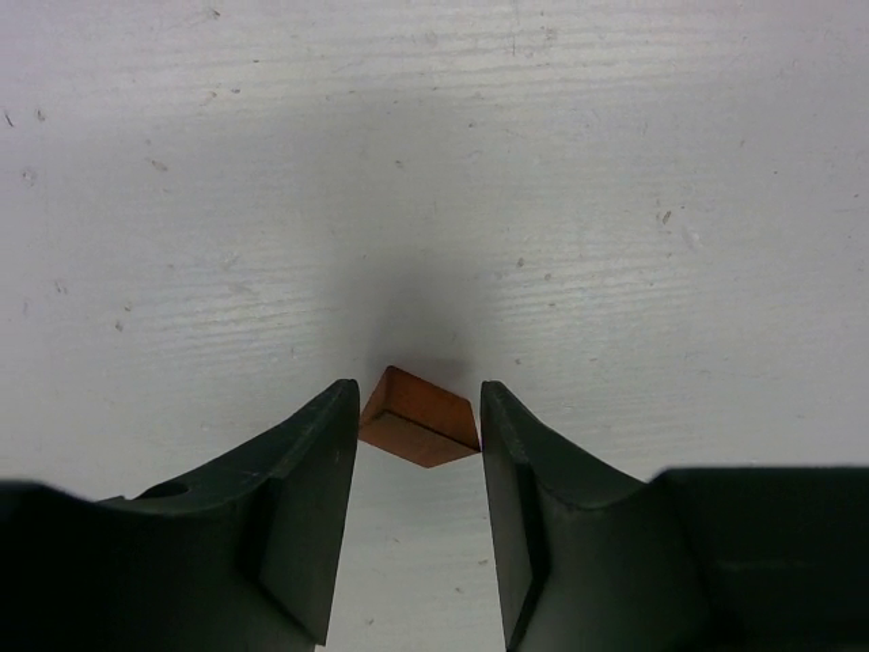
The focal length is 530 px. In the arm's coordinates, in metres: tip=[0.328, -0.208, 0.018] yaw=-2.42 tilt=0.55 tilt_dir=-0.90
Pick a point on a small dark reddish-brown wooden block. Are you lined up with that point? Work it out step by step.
Small dark reddish-brown wooden block: pixel (422, 420)
Where the gripper would land: (414, 415)
Offset right in the image ~ 0.002 m
Offset up in the image ~ -0.002 m
Image right, in the arm's axes = (cos(yaw), sin(yaw)) = (cos(-2.42), sin(-2.42)) = (-0.751, -0.661)
Image up, in the arm's axes = (-sin(yaw), cos(yaw)) = (0.661, -0.751)
Move = offset right * image right + offset up * image up = 0.002 * (-0.751, -0.661) + (-0.002) * (0.661, -0.751) = (-0.003, 0.000) m
Goal = tip + move = (0.328, -0.208) + (-0.003, 0.000) = (0.325, -0.208) m
Distance to move = sqrt((-0.003)**2 + 0.000**2) = 0.003 m
Lined up (within 0.02 m)? 0.003 < 0.02, so yes
